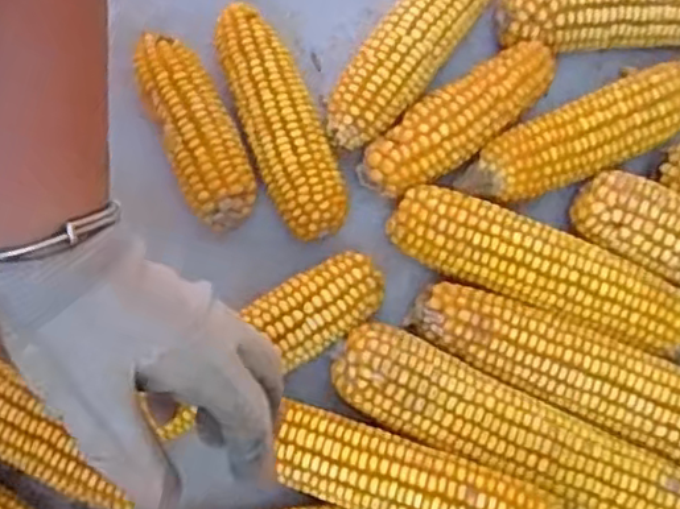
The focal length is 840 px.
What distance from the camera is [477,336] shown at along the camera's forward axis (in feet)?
1.498

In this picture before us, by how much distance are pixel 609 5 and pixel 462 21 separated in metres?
0.083

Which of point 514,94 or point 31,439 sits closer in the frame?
point 31,439

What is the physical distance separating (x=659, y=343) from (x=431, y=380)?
12.9 cm

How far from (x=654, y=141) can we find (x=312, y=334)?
0.226 meters

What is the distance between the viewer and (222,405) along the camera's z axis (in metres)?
0.336

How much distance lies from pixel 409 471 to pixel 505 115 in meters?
0.209

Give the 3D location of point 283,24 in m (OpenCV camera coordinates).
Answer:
(-0.037, -0.145, 0.534)

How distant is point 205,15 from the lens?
0.541 m

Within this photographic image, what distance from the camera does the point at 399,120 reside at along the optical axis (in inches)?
19.27

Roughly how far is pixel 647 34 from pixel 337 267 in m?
0.235

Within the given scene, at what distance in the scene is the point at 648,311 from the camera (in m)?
0.468

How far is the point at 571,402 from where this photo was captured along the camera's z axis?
458 millimetres

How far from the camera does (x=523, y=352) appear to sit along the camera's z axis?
17.93 inches

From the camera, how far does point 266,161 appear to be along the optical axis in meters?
0.479

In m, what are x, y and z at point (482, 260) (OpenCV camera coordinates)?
(0.076, 0.004, 0.469)

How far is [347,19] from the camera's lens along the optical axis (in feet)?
1.775

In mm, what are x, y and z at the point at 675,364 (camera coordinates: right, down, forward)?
(179, 60, 474)

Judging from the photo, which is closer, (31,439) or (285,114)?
(31,439)

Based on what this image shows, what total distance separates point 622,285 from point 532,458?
4.15 inches
